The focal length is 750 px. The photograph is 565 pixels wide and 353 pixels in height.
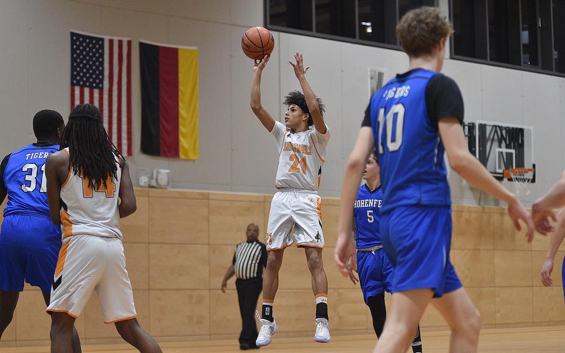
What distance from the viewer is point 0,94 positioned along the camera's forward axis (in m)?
12.9

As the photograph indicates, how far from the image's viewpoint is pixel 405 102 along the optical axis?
372cm

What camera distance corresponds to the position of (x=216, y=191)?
48.3 ft

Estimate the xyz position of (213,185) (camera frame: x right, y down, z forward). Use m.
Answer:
(-1.37, 0.18, 14.74)

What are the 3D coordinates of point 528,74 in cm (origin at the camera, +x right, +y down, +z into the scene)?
(635, -263, 1933)

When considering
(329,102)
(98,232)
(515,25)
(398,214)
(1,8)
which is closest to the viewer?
(398,214)

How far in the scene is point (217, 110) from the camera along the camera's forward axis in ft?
49.0

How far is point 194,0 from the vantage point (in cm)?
1488

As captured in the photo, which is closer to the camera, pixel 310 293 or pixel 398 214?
pixel 398 214

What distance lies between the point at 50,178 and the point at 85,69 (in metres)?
8.72

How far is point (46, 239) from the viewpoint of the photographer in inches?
252

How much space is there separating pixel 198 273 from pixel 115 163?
8.96 m

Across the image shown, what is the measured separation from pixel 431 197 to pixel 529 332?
13.8 m

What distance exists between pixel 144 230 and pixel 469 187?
322 inches

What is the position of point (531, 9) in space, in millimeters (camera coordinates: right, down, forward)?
(6585, -4420, 19734)

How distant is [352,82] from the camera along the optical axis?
1653 centimetres

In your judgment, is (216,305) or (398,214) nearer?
(398,214)

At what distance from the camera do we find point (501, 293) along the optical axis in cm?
1791

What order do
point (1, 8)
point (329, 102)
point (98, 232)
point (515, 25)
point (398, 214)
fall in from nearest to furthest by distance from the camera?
point (398, 214) < point (98, 232) < point (1, 8) < point (329, 102) < point (515, 25)

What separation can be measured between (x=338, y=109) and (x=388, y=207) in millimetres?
12638

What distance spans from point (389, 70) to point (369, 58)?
0.58 meters

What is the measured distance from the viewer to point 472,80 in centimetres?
1831
